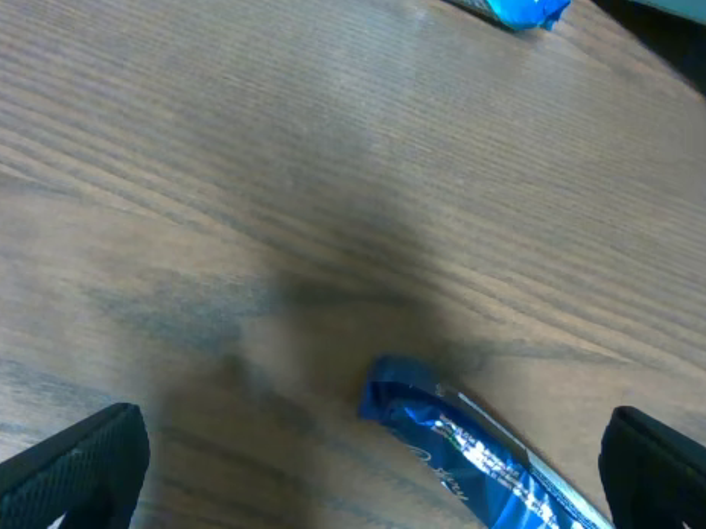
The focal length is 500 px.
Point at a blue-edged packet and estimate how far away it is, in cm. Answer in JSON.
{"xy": [486, 467], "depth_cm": 18.1}
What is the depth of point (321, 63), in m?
0.251
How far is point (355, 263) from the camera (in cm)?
21.5
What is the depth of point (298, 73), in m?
0.245
